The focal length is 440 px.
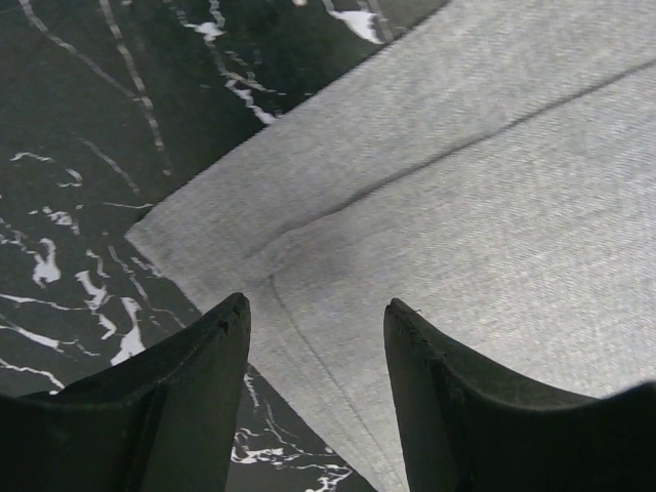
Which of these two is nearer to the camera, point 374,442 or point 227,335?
point 227,335

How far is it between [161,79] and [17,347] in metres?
0.141

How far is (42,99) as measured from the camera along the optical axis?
0.139 metres

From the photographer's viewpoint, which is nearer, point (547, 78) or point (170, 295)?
point (547, 78)

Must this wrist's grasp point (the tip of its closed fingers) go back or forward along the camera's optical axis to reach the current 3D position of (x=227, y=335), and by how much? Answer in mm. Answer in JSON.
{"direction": "back", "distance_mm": 39}

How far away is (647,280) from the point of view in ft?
0.601

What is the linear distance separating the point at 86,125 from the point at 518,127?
14.3cm

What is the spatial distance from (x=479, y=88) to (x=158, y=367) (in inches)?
4.88

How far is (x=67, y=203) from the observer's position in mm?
158

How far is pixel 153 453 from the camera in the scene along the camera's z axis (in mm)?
63

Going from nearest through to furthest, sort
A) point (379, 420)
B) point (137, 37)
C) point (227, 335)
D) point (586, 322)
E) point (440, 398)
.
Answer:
point (440, 398) < point (227, 335) < point (137, 37) < point (586, 322) < point (379, 420)

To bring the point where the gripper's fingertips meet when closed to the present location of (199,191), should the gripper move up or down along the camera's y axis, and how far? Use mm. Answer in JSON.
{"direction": "up", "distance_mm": 39}

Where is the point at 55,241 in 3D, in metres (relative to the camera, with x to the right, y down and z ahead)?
(-0.104, -0.002, 0.166)

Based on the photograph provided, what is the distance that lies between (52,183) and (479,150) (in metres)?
0.149

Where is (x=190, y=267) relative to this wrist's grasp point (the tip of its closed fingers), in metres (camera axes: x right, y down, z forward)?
(-0.050, -0.011, 0.024)

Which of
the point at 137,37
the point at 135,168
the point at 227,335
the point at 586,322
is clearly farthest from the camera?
the point at 586,322

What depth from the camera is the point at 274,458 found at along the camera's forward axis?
240 millimetres

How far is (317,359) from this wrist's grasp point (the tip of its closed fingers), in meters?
0.062

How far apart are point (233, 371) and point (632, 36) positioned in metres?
0.155

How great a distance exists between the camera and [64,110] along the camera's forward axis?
14.1 centimetres

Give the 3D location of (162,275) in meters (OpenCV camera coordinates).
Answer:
(-0.066, 0.012, 0.175)

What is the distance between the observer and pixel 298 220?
0.539ft

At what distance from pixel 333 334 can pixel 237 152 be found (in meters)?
0.089

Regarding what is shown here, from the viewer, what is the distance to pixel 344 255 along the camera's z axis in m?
0.173

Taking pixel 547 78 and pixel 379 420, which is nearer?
pixel 547 78

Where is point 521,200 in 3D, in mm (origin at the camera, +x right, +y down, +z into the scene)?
(71, -17, 163)

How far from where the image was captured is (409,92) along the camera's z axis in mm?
142
